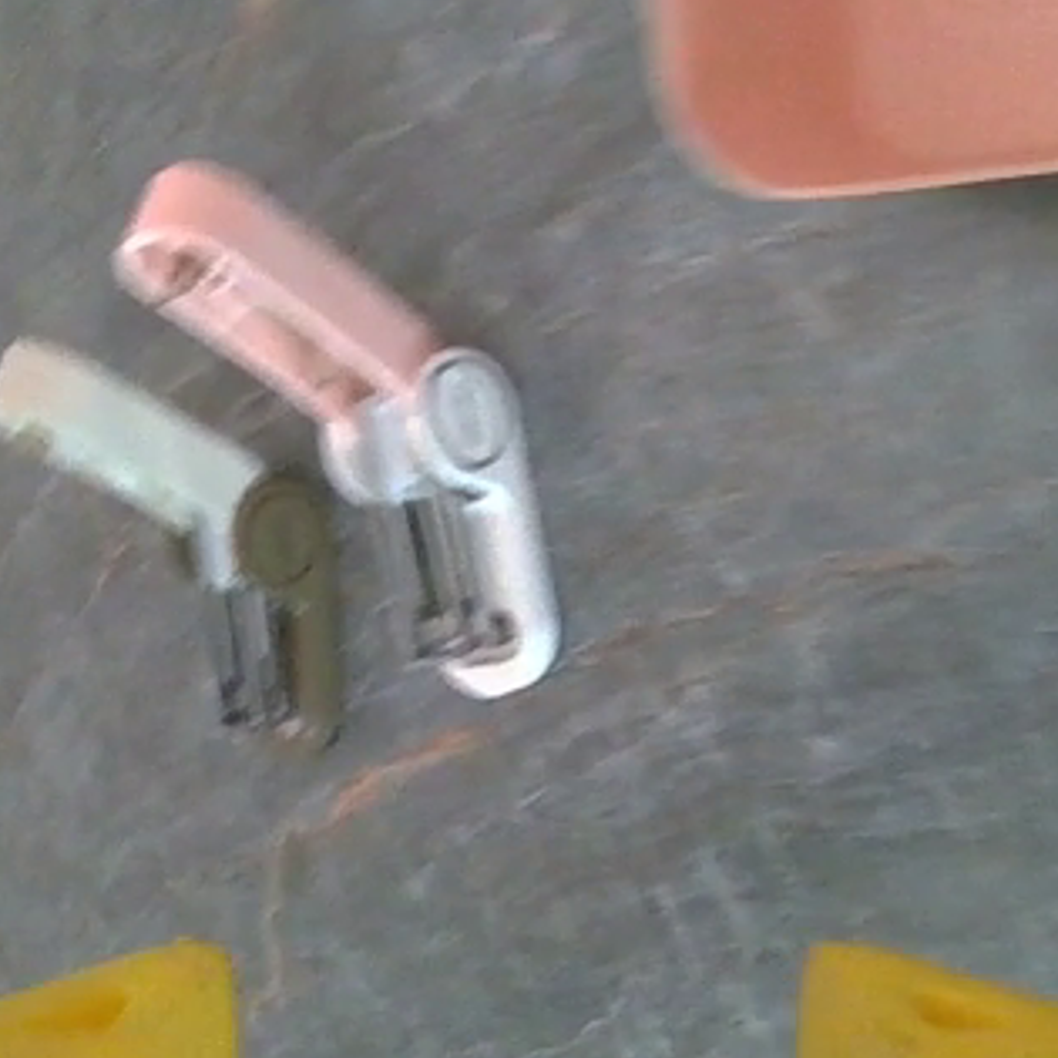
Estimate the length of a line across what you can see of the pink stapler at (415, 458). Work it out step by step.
Actual size ≈ 10.9 cm
Edges: (186, 166), (559, 642)
Size in the image = sqrt((559 - 186)^2 + (642 - 166)^2) = 605 px
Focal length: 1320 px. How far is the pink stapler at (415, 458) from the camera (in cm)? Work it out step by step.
Distance from the camera = focal length * actual size / size in the image = 1320 * 10.9 / 605 = 23.8 cm
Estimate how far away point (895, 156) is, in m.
0.197
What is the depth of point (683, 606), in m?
0.234
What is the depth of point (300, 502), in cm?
28.7
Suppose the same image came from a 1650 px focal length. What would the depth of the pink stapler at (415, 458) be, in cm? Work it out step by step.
Distance from the camera = focal length * actual size / size in the image = 1650 * 10.9 / 605 = 29.7 cm
